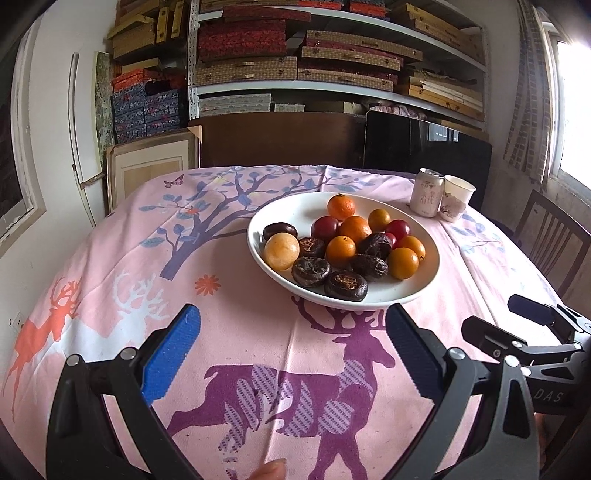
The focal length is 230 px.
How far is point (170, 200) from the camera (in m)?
0.43
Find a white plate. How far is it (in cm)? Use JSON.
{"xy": [302, 209], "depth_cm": 36.8}
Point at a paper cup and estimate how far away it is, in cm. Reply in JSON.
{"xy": [458, 192], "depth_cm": 34.9}
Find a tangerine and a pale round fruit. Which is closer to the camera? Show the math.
Tangerine: pixel (341, 205), depth ≈ 34.7 cm
Pale round fruit: pixel (282, 249), depth ≈ 23.4 cm
Compare the depths: 23.4 < 34.7
Answer: pale round fruit
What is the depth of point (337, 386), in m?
0.16
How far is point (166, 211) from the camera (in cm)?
39.0
